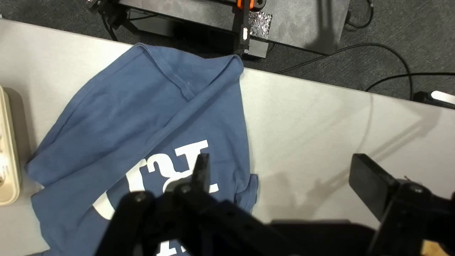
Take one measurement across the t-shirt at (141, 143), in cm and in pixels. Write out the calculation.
Actual span ~ 41.9 cm
Edge pixels: (26, 169), (244, 120)
Span in the image = sqrt((244 - 26)**2 + (169 - 120)**2) = 223 px
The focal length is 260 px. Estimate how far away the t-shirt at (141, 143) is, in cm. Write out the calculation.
Depth = focal length * actual span / span in the image = 260 * 41.9 / 223 = 48.9 cm
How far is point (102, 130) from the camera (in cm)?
49.7
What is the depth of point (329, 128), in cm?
53.6
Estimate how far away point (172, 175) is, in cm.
51.7
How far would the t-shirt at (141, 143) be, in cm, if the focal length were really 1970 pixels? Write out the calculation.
Depth = focal length * actual span / span in the image = 1970 * 41.9 / 223 = 370.1 cm
